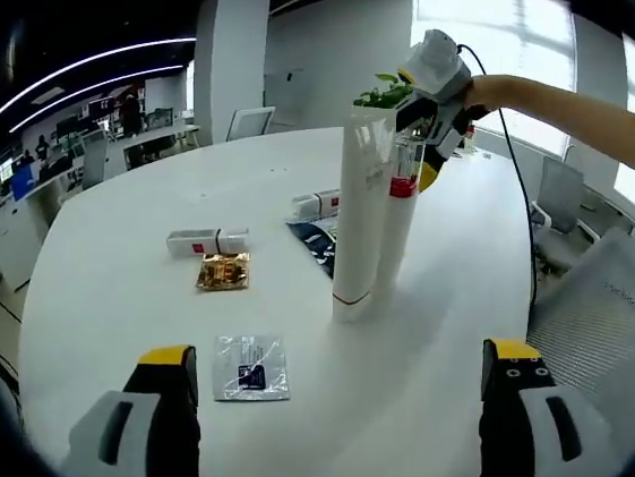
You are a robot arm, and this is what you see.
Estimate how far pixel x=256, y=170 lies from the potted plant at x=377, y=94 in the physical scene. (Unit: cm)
~64.0 centimeters
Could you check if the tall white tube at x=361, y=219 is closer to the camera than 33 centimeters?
yes
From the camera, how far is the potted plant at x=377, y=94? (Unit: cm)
~85.6 centimeters
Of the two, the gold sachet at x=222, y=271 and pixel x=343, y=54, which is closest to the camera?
the gold sachet at x=222, y=271
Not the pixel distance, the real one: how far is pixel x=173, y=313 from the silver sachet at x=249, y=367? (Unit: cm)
~11.0 centimeters
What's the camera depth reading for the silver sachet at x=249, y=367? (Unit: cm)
~17.7 centimeters
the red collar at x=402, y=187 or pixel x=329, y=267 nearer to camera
the red collar at x=402, y=187
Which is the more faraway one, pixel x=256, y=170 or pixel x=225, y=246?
pixel x=256, y=170
